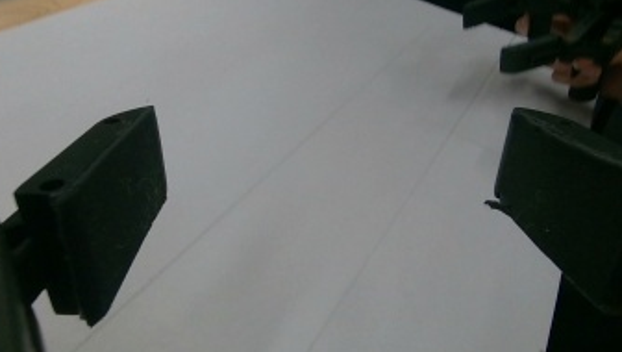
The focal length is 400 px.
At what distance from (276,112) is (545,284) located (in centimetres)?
23.2

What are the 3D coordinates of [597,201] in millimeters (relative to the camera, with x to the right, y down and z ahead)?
(51, 4, 73)

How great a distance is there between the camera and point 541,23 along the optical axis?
0.362m

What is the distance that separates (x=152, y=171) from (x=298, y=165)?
0.211 m

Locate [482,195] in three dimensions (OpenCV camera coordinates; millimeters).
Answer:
(130, 15, 309)

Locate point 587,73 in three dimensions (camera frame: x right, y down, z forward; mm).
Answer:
(254, -95, 368)

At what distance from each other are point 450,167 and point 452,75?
0.489 feet

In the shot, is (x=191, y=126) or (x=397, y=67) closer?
(x=191, y=126)

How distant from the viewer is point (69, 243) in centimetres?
6.5

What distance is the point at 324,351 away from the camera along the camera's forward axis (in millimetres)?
211

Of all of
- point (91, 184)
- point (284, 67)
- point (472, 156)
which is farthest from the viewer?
point (284, 67)

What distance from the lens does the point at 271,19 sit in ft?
1.485

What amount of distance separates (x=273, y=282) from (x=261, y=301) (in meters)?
0.013

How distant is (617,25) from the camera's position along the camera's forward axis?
303 mm

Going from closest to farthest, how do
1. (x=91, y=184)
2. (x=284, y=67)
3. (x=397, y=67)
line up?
(x=91, y=184), (x=284, y=67), (x=397, y=67)

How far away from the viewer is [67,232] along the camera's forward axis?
6.4 cm

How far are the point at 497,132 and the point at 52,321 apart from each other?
1.181ft

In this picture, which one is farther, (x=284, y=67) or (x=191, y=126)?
(x=284, y=67)

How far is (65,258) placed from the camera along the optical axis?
0.216 ft

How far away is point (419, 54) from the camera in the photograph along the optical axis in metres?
0.448

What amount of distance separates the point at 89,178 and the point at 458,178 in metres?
0.292

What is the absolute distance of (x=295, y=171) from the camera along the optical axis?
0.296 m

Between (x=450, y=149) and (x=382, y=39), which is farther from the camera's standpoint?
(x=382, y=39)
